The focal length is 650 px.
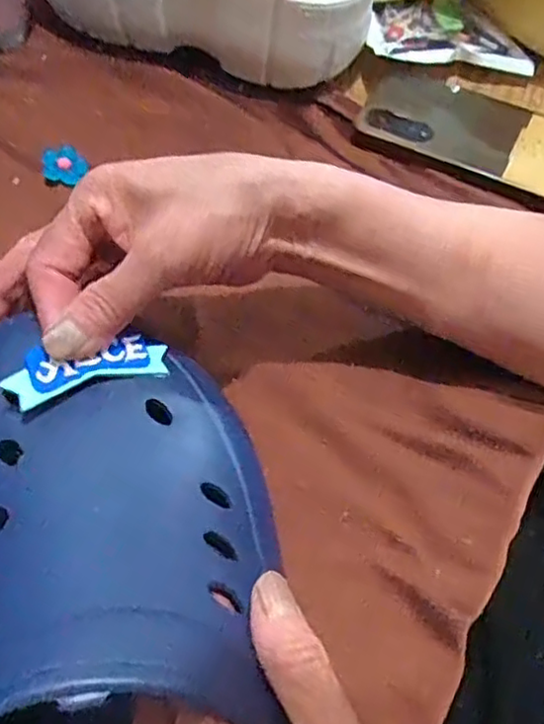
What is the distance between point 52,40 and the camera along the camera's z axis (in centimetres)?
44.6

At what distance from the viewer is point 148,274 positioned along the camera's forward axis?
24.5 centimetres

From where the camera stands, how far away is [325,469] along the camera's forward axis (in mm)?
301

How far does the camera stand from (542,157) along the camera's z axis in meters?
0.382

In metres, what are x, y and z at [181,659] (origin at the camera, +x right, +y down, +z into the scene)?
(-0.025, 0.081, 0.182)

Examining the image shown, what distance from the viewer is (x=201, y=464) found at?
25.0 cm

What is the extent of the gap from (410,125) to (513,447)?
204 millimetres

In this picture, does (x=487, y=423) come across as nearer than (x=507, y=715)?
Yes

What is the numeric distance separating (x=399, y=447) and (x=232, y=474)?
92mm

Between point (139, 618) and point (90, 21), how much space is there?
1.322 ft

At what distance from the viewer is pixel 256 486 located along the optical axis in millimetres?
267

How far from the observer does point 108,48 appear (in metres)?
0.437

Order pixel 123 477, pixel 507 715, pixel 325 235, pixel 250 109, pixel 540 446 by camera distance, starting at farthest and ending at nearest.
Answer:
pixel 250 109
pixel 507 715
pixel 540 446
pixel 325 235
pixel 123 477

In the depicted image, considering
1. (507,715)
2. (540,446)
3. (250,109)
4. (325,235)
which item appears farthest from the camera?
(250,109)

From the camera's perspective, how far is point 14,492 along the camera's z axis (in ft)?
0.748

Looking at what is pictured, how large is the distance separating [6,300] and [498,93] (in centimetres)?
33.7

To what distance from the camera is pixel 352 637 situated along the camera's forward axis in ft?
0.887

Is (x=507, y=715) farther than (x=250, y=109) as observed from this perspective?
No

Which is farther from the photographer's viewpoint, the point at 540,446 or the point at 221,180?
the point at 540,446

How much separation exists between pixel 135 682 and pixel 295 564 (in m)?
0.119

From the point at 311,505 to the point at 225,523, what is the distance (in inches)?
2.65

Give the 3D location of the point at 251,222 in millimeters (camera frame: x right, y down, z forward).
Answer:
(-8, -55, 254)

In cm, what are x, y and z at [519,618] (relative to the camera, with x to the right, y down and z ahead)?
(14.2, 14.7, 37.8)
